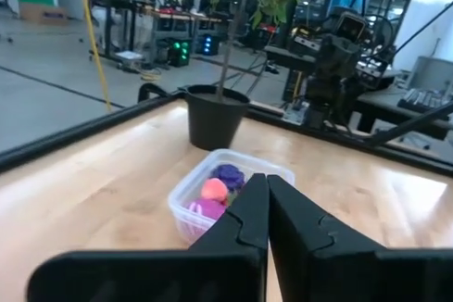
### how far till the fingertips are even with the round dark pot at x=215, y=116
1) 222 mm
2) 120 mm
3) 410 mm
3)

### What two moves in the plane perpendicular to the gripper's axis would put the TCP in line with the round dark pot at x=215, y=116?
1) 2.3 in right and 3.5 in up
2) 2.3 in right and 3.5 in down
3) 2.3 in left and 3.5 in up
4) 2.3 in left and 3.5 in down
4)

